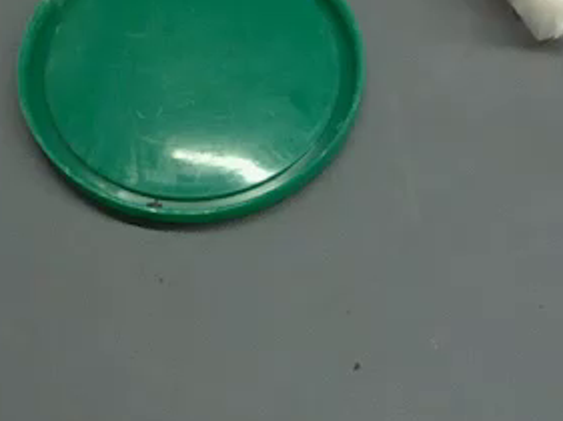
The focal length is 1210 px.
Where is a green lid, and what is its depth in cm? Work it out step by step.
Location: (193, 61)
Edges: (19, 75), (363, 75)
Size in the image = 363 - 19 = 344 px
Physical size ≈ 8.7 cm
Distance = focal length * physical size / size in the image = 1210 * 8.7 / 344 = 30.6 cm
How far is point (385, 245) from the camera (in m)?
0.302
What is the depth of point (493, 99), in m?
0.320
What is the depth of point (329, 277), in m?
0.299
